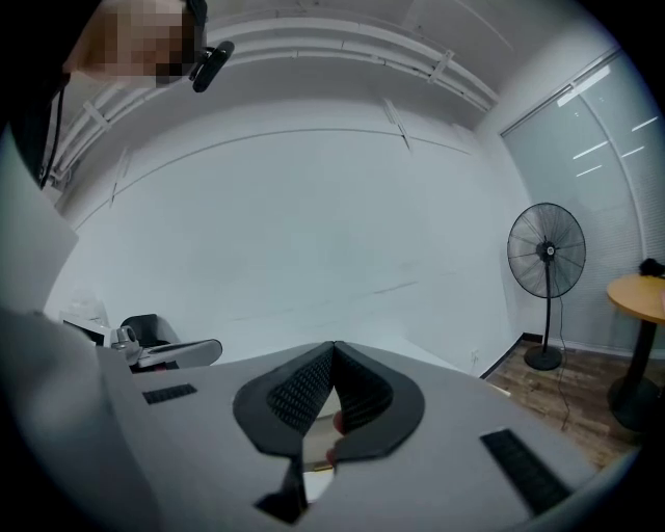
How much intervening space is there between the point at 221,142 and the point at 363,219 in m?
1.126

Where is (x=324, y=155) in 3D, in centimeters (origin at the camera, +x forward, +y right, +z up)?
(88.8, -6.3, 69.6)

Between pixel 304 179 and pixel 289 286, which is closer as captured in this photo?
pixel 289 286

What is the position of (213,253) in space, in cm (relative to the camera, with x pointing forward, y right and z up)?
(71.8, -64.9, 5.7)

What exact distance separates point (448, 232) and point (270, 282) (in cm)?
119.2

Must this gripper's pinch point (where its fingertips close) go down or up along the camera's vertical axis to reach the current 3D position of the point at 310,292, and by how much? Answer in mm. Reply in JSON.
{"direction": "down", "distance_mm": 92}

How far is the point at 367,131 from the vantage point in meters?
0.973

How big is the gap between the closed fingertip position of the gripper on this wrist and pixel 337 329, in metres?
0.725

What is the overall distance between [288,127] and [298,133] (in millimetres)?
107

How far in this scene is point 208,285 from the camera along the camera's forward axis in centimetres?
69.4

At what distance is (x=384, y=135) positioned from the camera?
3.268 ft

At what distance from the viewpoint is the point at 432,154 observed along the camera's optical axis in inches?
41.61

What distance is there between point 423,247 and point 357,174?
622mm

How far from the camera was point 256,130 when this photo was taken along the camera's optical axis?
0.841 metres

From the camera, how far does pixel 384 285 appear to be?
0.839 m

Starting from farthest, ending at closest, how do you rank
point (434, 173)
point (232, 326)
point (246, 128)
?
point (434, 173)
point (246, 128)
point (232, 326)

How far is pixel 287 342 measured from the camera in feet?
2.381

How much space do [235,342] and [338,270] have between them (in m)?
0.662

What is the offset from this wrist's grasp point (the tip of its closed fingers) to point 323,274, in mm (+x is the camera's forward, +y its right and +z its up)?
(690, -49, -4)

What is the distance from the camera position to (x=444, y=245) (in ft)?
3.084

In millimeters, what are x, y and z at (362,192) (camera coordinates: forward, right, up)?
(890, 166, 428)

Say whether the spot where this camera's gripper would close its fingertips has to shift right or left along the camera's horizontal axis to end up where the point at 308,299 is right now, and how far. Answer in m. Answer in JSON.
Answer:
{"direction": "left", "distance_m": 0.126}

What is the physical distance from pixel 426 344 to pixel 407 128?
5.669 ft

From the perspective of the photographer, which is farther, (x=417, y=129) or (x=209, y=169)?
(x=417, y=129)

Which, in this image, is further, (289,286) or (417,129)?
(417,129)

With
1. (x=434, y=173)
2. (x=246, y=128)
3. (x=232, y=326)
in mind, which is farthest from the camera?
(x=434, y=173)

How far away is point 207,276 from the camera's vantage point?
698 mm
